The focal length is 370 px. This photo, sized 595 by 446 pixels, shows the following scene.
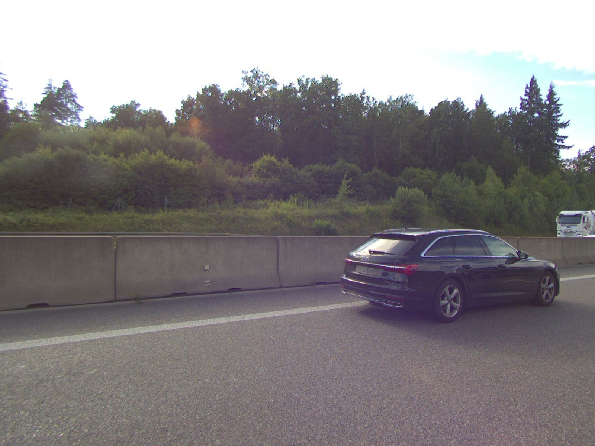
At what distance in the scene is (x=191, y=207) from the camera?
32320mm

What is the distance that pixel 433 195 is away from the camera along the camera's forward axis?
1999 inches

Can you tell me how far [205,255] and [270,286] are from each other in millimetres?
1642

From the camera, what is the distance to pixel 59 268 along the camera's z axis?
648 centimetres

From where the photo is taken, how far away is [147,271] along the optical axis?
722 cm

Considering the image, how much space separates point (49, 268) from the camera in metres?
6.40

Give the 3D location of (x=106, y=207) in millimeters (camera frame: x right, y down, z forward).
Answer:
(-17225, -1365, 33065)

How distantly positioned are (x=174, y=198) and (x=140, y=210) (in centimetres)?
386

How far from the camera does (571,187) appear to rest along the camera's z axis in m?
77.0

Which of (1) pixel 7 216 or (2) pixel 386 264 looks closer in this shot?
(2) pixel 386 264

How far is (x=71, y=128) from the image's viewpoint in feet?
162

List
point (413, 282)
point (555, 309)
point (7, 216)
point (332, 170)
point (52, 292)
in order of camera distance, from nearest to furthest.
point (413, 282)
point (52, 292)
point (555, 309)
point (7, 216)
point (332, 170)

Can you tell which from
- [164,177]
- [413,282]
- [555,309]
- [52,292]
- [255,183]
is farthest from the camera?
[255,183]

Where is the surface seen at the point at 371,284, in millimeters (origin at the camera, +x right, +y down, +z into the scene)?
(1163, 921, 5739)

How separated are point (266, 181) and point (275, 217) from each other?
11.0 metres

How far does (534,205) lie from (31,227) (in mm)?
65866

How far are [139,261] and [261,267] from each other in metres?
2.65

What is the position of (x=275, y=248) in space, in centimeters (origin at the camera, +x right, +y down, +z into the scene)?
(-53, 59, 878)

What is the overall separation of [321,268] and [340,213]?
2997cm

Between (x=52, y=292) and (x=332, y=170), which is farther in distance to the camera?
(x=332, y=170)

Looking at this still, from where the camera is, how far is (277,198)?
40772mm

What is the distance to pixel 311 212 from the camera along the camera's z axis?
122 feet
